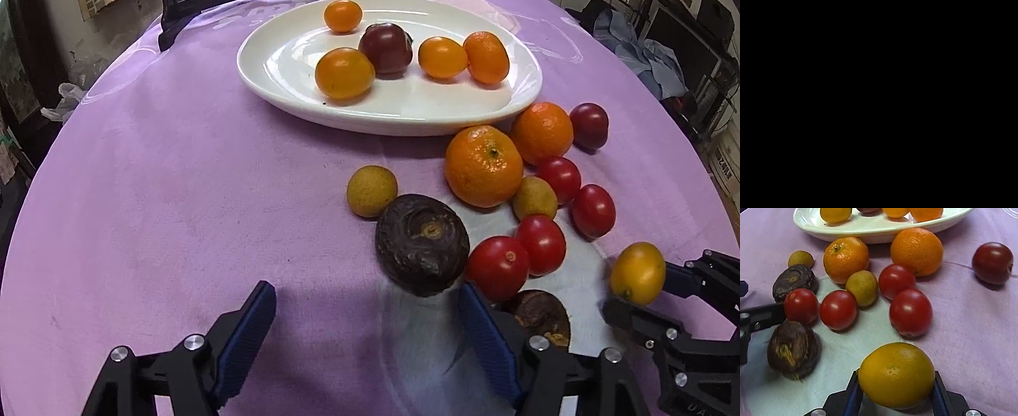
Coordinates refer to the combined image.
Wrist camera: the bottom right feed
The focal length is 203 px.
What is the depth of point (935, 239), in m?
0.154
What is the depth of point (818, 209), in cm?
26.2
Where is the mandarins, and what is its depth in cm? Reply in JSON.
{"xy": [917, 251], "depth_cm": 15.3}
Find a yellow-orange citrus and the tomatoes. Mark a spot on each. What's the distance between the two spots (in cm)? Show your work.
Yellow-orange citrus: pixel (896, 375), depth ≈ 9.6 cm
Tomatoes: pixel (910, 312), depth ≈ 13.0 cm
Difference across the image ≈ 3.4 cm
Depth difference = 13.0 − 9.6 = 3.4 cm
Distance = √(difference across the image² + depth difference²) = √(3.4² + 3.4²) = 4.8 cm
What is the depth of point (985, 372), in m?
0.127
